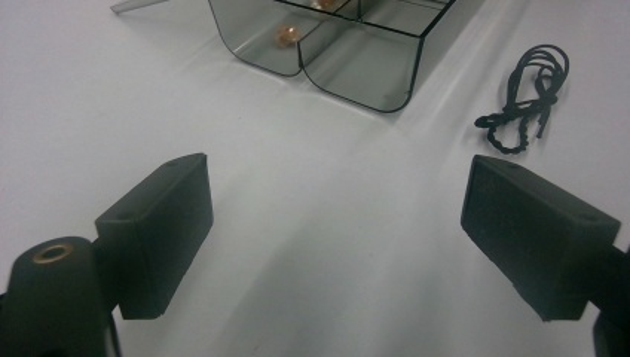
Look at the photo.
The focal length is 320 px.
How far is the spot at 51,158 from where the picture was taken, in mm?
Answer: 161 millimetres.
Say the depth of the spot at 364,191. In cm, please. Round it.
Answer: 14 centimetres.
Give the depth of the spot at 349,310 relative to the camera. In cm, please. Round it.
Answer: 11 centimetres.
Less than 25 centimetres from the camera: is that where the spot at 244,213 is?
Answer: Yes.
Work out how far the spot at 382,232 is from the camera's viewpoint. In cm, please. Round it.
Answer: 12 centimetres.
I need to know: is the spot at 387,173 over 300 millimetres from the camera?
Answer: No.
